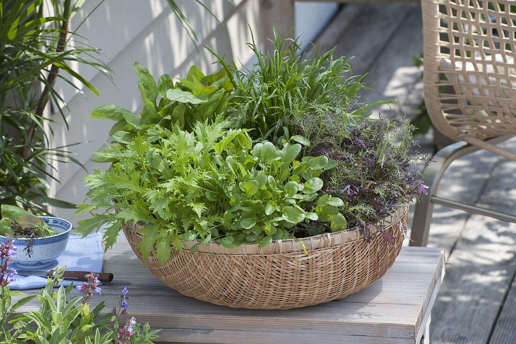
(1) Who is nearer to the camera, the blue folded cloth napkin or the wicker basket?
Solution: the wicker basket
